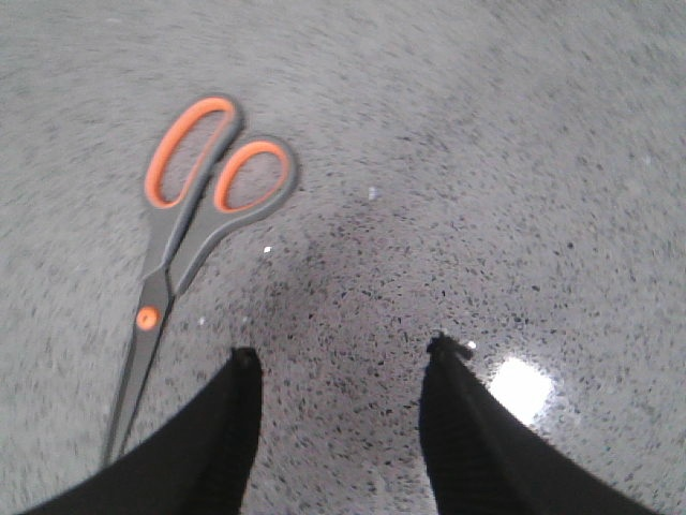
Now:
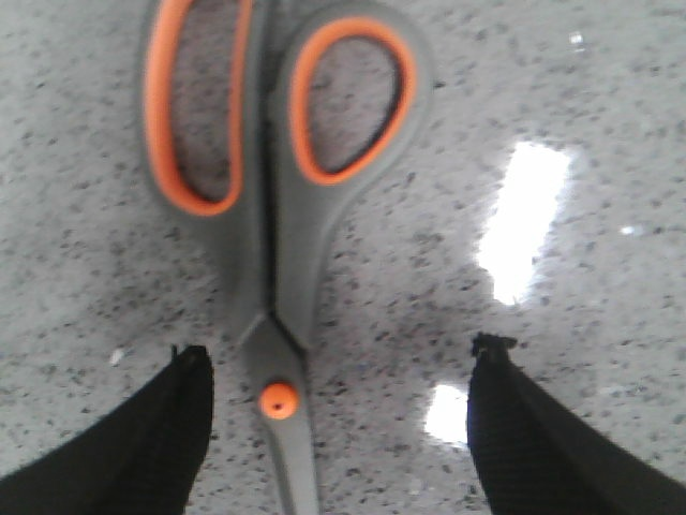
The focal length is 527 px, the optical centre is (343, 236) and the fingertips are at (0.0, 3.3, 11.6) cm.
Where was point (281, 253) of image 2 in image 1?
[186, 239]
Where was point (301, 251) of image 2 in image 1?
[196, 239]
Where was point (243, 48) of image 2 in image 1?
[214, 138]
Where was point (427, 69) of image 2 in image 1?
[292, 174]
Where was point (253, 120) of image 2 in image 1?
[204, 170]
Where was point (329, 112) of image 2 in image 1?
[245, 183]
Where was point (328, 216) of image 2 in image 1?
[217, 227]
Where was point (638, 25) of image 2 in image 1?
[402, 195]
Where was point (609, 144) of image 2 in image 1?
[369, 245]
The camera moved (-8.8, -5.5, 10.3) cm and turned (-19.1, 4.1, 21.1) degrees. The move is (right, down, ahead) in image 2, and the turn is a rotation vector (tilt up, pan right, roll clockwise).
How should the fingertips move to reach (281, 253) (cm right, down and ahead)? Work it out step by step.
Match in image 1: (186, 239)
Lens distortion: small
Without the rotation = (186, 239) rotated by (19.1, -4.1, -21.1) degrees = (117, 128)
Parallax in x = 117 - 281 = -164 px
Pixels from centre = 117 - 343 = -226 px
Depth = (focal length × move right - pixels from centre × move ahead) / parallax = (527 × (-8.8) - (-226) × 10.3) / (-164) = (-4637.6 - (-2327.8)) / (-164) = -2309.8 / (-164) = 14.1 cm
Right of the camera = (x - centre x) × depth / focal length = (281 - 343) × 14.1 / 527 = -1.7 cm
Down from the camera = (y - centre y) × depth / focal length = (253 - 236) × 14.1 / 527 = 0.5 cm
Offset = (right, down, depth) - fingertips = (-1.7, 0.5, 14.1) - (0.0, 3.3, 11.6) = (-1.7, -2.8, 2.5) cm
Between the fingers? no
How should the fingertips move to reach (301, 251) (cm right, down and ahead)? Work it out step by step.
Match in image 1: (196, 239)
Lens distortion: small
Without the rotation = (196, 239) rotated by (19.1, -4.1, -21.1) degrees = (127, 124)
Parallax in x = 127 - 301 = -174 px
Pixels from centre = 127 - 343 = -216 px
Depth = (focal length × move right - pixels from centre × move ahead) / parallax = (527 × (-8.8) - (-216) × 10.3) / (-174) = (-4637.6 - (-2224.8)) / (-174) = -2412.8 / (-174) = 13.9 cm
Right of the camera = (x - centre x) × depth / focal length = (301 - 343) × 13.9 / 527 = -1.1 cm
Down from the camera = (y - centre y) × depth / focal length = (251 - 236) × 13.9 / 527 = 0.4 cm
Offset = (right, down, depth) - fingertips = (-1.1, 0.4, 13.9) - (0.0, 3.3, 11.6) = (-1.1, -2.9, 2.3) cm
Between the fingers? no
